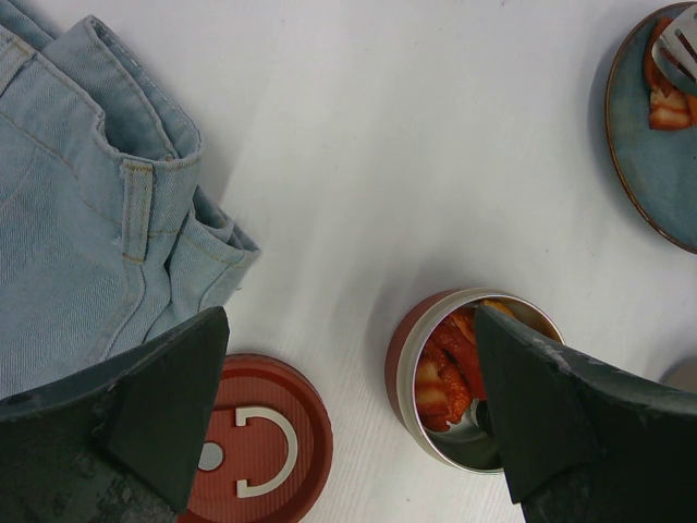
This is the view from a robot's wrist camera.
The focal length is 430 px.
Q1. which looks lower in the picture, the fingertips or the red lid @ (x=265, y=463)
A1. The red lid @ (x=265, y=463) is lower in the picture.

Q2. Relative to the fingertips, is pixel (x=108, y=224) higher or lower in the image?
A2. Pixel (x=108, y=224) is higher in the image.

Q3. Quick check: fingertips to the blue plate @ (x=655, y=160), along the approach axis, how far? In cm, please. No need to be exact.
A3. Still 21 centimetres.

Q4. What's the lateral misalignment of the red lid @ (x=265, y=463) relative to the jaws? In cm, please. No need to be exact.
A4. Close to 5 centimetres left.

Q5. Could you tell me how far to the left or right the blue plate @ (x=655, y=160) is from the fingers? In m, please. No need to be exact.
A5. Roughly 0.26 metres right.

